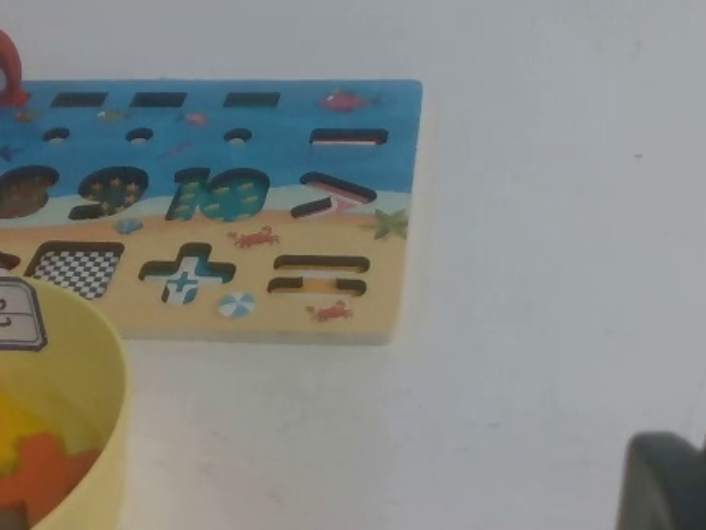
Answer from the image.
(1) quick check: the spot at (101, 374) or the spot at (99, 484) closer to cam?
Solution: The spot at (99, 484).
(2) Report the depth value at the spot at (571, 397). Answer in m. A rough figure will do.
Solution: Approximately 0.31 m.
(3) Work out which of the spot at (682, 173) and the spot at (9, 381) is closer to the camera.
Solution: The spot at (9, 381).
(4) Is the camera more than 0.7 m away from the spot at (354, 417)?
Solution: No.
